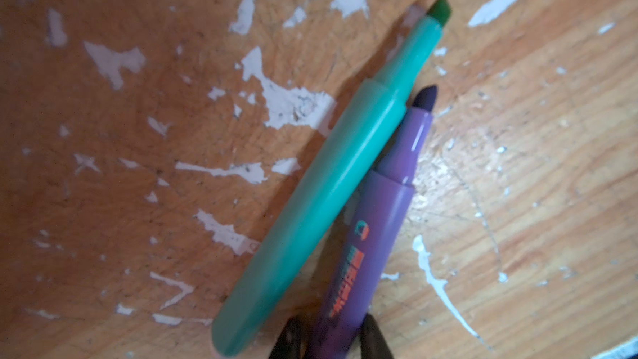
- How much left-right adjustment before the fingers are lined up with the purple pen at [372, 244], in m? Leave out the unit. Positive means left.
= -0.014
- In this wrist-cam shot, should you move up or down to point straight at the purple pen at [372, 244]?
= up
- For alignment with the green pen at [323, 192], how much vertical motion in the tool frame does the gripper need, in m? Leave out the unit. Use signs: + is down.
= -0.056
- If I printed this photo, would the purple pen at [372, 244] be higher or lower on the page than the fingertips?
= higher
